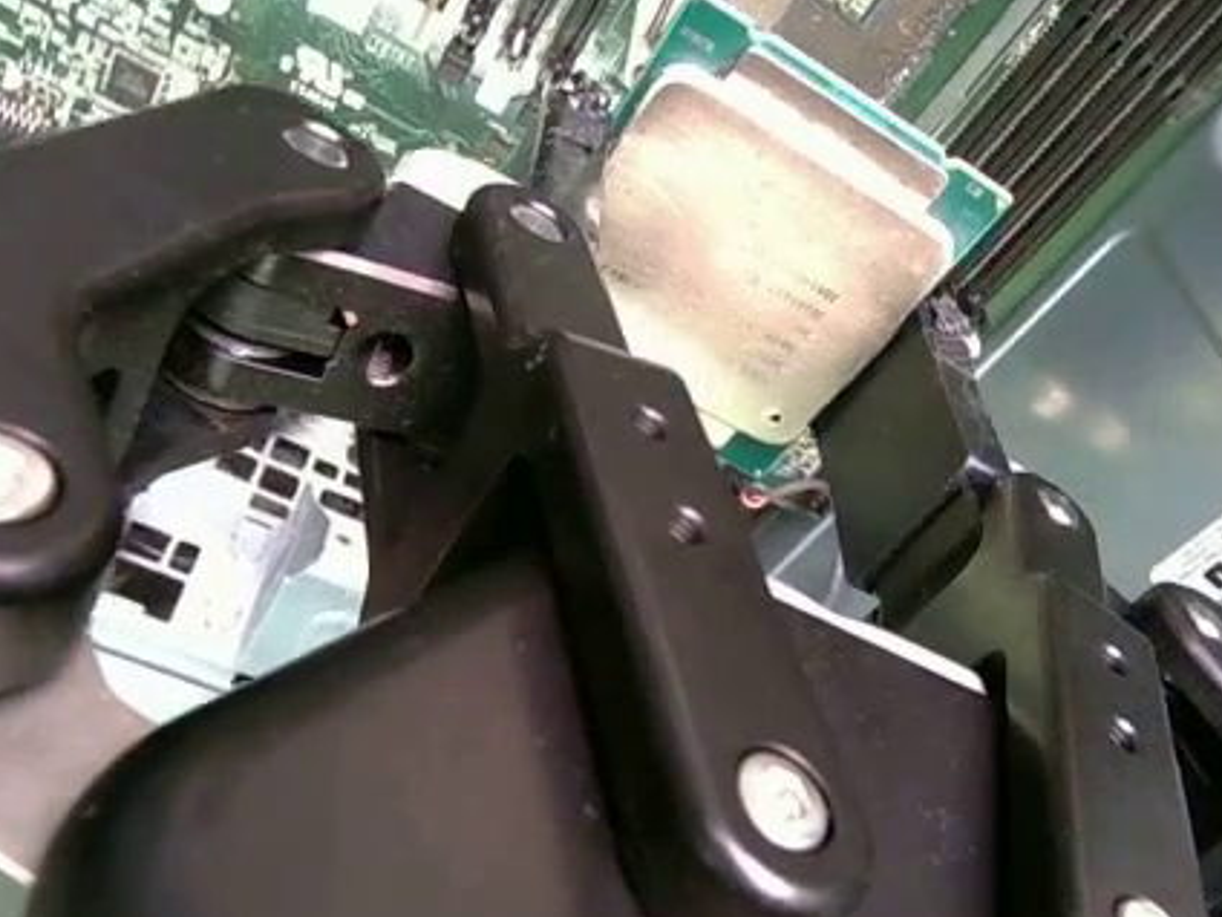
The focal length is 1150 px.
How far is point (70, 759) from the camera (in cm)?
6.5
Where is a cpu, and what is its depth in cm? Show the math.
Location: (791, 237)
Opposite edges: (623, 107), (885, 342)
Size in pixels = sqrt((885 - 623)**2 + (342 - 107)**2) = 352 px
Real size ~ 4.6 cm
Depth = focal length * real size / size in pixels = 1150 * 4.6 / 352 = 15.0 cm
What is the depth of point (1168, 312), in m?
0.259
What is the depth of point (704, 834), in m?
0.063
